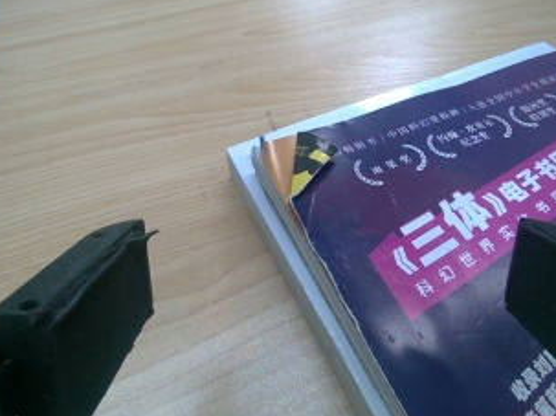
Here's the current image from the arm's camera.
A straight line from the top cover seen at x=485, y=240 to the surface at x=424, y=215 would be 21 millimetres long.
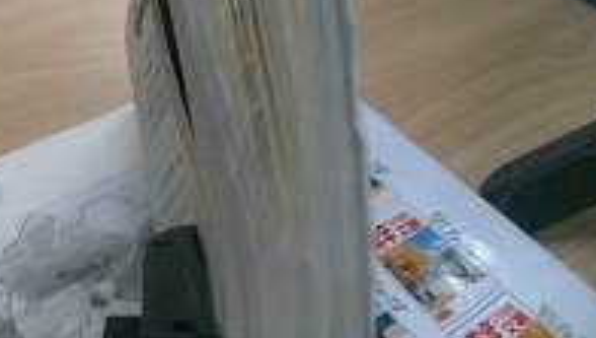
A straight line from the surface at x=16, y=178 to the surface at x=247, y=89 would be 123 millimetres long.
